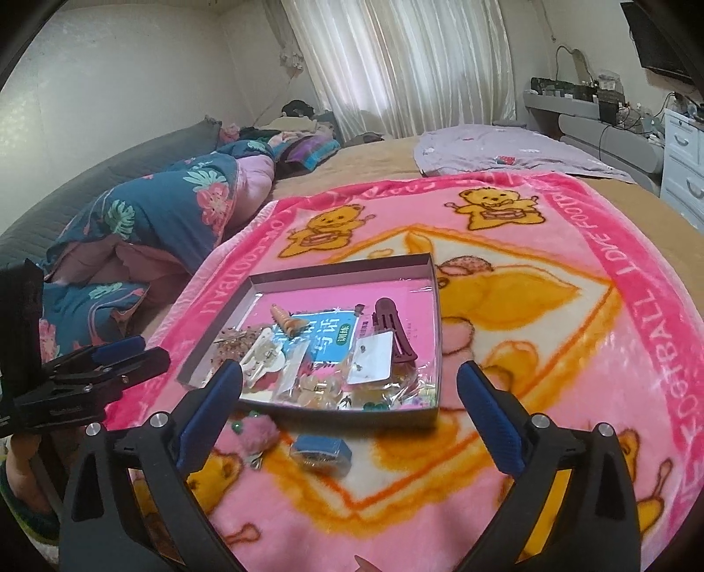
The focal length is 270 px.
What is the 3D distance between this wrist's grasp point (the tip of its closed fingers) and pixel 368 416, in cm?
9.8

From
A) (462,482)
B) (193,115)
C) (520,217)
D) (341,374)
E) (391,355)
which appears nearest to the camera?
(462,482)

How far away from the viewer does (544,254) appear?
0.330 metres

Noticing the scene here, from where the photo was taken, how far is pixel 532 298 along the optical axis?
0.912ft

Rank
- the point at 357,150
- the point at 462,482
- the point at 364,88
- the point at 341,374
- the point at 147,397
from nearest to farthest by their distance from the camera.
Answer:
1. the point at 462,482
2. the point at 341,374
3. the point at 147,397
4. the point at 357,150
5. the point at 364,88

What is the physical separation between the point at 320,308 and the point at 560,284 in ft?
1.110

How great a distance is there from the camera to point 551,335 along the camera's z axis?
0.231m

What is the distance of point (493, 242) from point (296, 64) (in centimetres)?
283.8

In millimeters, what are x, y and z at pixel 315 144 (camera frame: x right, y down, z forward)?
(-188, -804, 1335)

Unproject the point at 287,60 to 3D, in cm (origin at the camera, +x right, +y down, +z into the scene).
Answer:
(-63.1, -233.7, 196.8)

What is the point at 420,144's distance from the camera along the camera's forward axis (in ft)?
3.790

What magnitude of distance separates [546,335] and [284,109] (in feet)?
9.383

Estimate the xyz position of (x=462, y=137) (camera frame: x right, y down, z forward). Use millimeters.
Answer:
(578, -772, 1129)

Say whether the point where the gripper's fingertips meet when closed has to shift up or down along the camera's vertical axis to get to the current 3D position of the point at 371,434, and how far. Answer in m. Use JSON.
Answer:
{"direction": "down", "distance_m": 0.093}

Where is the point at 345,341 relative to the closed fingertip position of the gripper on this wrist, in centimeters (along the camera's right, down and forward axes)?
(-0.6, 2.4, 18.2)

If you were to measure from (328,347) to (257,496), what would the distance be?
187 millimetres

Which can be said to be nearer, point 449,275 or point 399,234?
point 449,275

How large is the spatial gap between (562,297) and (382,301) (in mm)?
236

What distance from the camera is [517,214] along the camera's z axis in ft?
1.444

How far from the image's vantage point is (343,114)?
7.591 feet

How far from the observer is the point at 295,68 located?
2.033 m

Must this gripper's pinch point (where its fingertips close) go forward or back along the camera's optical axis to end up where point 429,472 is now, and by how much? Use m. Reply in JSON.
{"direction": "forward", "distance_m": 0.043}

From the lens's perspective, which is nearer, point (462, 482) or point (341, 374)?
point (462, 482)

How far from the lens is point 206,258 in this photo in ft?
1.917

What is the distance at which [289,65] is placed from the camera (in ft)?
6.594

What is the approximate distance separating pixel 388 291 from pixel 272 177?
3.092 ft
